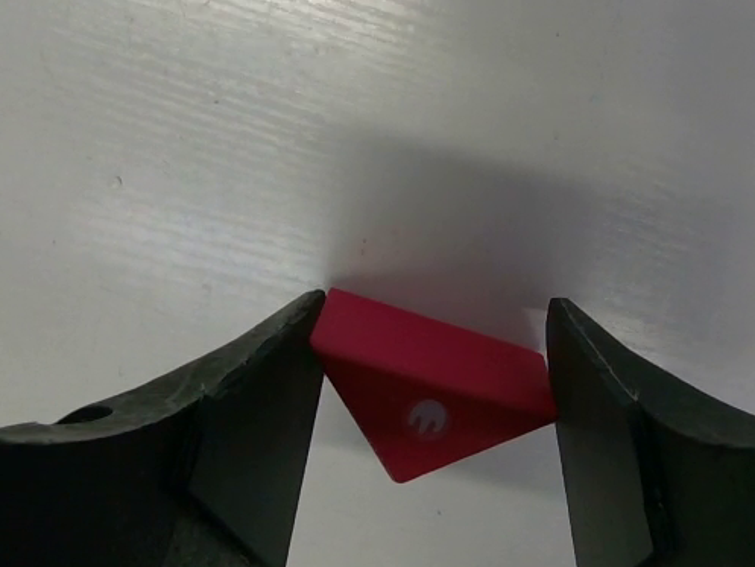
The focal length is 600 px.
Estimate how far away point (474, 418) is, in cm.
13.2
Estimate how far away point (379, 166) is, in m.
0.143
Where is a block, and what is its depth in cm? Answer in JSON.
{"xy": [435, 392], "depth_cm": 12.9}
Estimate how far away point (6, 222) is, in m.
0.149
